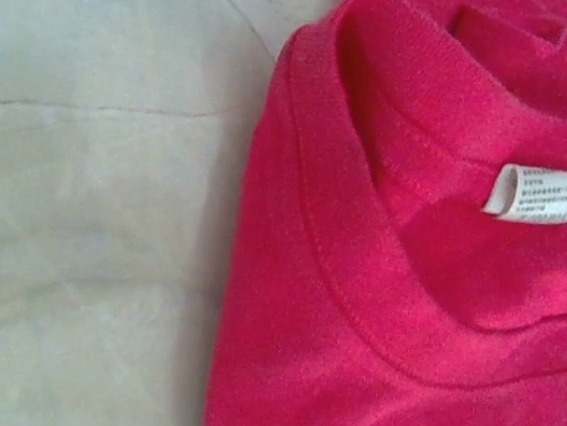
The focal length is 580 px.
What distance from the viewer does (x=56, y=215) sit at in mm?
140

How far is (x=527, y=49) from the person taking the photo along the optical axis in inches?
6.27

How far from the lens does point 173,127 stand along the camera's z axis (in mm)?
149

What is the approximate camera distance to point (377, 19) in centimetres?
13.7

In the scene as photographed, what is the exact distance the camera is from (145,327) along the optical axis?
0.155 metres

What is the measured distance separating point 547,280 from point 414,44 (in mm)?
83

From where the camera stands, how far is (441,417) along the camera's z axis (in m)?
0.179

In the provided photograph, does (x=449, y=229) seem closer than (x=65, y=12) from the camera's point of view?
No

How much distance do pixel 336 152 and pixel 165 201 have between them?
47 millimetres

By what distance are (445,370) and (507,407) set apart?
0.039 m

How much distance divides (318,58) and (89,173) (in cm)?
6.2

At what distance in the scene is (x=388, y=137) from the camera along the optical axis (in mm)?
146

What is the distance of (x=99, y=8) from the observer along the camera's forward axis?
0.448ft

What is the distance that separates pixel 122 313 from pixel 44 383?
2.8cm

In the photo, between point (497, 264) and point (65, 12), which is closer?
point (65, 12)

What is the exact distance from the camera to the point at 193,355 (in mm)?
163

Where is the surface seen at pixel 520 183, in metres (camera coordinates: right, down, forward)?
(0.062, -0.008, 0.158)

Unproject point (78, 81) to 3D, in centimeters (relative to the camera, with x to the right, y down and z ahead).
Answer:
(-4.9, -3.1, 13.7)

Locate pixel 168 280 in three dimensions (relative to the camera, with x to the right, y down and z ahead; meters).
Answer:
(-0.031, 0.019, 0.156)

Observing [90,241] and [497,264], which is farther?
[497,264]

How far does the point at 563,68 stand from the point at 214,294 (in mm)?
115
